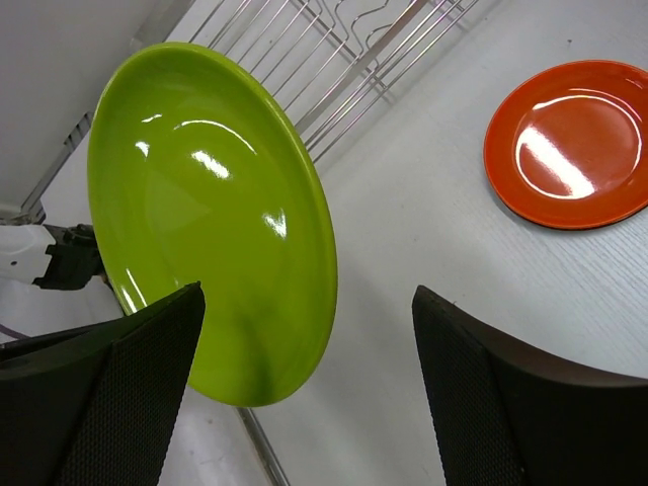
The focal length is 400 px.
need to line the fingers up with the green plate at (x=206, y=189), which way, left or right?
left
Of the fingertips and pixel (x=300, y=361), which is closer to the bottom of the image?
pixel (x=300, y=361)
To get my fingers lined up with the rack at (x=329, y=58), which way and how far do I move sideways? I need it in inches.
0.4 right
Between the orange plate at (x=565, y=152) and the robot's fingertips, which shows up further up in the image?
the orange plate at (x=565, y=152)
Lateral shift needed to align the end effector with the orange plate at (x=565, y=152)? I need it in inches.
9.0 right
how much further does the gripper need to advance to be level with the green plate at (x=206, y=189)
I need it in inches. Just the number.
2.1
